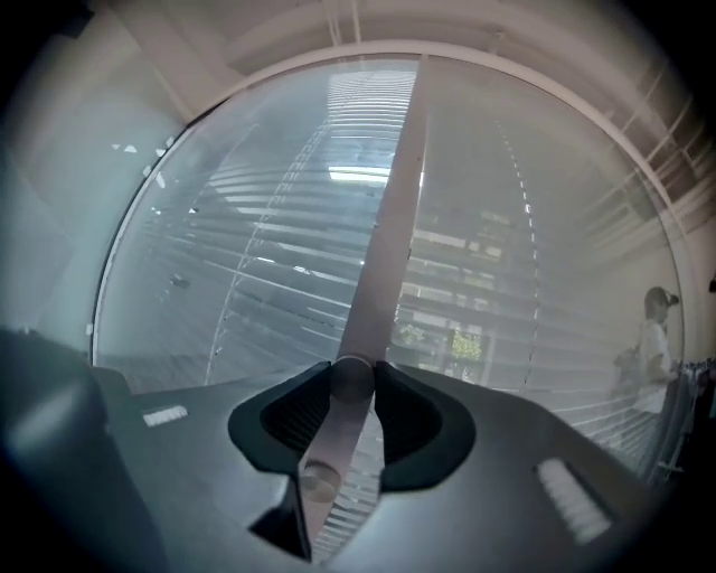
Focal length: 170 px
Operator: Estimate how far from the lens the knob near column 349, row 384 is.
(A) 16.3 centimeters (B) 9.7 centimeters
Robot: (B) 9.7 centimeters
Operator: Measured from the camera, is point column 264, row 213 farther than point column 478, row 227?
(A) Yes (B) No
Robot: (A) Yes
Operator: Say how much deeper point column 352, row 174 sits than point column 235, row 374.
(A) 7.0 centimeters (B) 3.0 centimeters (C) 1.9 centimeters (D) 4.6 centimeters
Robot: (D) 4.6 centimeters
Operator: Find which of point column 204, row 348 and point column 326, row 148 lies farther from the camera.
(A) point column 326, row 148 (B) point column 204, row 348
Robot: (A) point column 326, row 148
Operator: Depth of point column 360, row 193 from the viewer?
(A) 10.8 centimeters (B) 18.5 centimeters (C) 31.8 centimeters (D) 6.3 centimeters
Robot: (B) 18.5 centimeters
